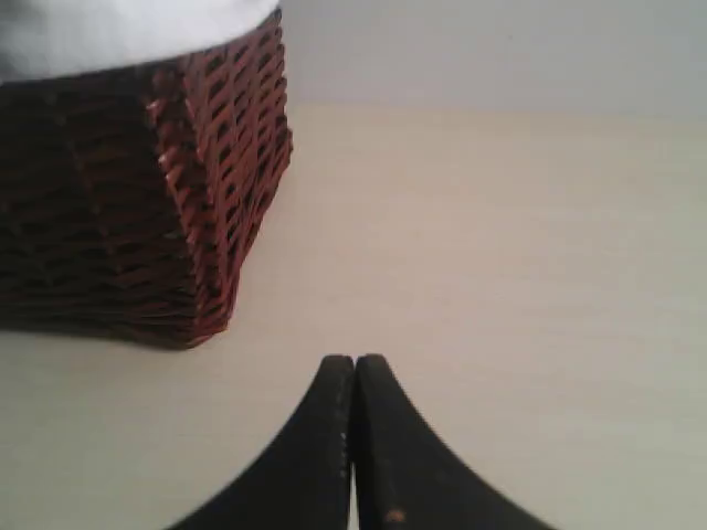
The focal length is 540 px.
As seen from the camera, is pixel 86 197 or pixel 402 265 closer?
pixel 86 197

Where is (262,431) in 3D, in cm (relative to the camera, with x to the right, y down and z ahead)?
(-5.0, 10.4, 30.5)

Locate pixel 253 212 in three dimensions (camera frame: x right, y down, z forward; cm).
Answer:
(-7.1, -2.2, 39.2)

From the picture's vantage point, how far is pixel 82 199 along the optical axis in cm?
27.7

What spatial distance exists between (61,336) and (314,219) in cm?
20.1

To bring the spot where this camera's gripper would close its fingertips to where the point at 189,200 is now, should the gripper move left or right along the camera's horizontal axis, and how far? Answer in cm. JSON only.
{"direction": "left", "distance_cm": 8.5}

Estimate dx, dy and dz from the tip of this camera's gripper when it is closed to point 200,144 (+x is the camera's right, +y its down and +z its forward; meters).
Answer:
(-0.076, -0.082, 0.155)

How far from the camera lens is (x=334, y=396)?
0.095 m

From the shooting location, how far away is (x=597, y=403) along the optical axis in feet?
1.073

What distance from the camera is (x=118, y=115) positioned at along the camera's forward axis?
0.820 ft

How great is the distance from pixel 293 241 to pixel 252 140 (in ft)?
0.320

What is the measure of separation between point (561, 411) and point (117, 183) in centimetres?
27.3

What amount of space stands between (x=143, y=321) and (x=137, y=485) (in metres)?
0.098

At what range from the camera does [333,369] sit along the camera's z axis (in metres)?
0.107

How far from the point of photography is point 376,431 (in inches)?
3.34

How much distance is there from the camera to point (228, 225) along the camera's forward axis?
333 mm

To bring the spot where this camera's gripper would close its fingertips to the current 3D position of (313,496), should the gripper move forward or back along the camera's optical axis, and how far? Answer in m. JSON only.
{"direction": "back", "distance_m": 0.053}

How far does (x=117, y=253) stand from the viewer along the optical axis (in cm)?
29.9

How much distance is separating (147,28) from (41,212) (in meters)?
0.112

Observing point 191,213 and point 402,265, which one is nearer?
point 191,213

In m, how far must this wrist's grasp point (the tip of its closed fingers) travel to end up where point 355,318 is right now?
0.252

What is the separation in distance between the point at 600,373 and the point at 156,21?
31.9 cm

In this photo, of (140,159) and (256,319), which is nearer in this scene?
(140,159)

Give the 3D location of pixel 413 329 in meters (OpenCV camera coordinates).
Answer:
(0.041, 0.058, 0.364)

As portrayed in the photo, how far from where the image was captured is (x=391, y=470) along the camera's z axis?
0.074 meters
